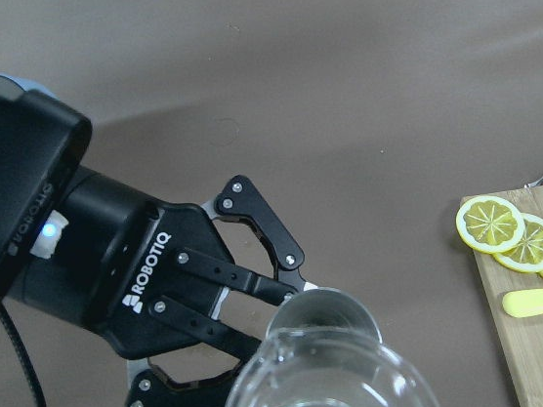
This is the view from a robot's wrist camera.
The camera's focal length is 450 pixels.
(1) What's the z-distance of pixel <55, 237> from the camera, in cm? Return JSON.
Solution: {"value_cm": 19.9}
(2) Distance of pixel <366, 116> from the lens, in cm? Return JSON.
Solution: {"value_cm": 52.6}
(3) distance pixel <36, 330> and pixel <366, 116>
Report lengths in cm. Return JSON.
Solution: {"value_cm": 43.0}
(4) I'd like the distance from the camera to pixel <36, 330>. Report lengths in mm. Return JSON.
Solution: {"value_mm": 479}
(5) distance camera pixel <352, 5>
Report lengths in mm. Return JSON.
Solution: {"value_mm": 617}
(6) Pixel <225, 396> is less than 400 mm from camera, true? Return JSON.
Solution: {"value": true}
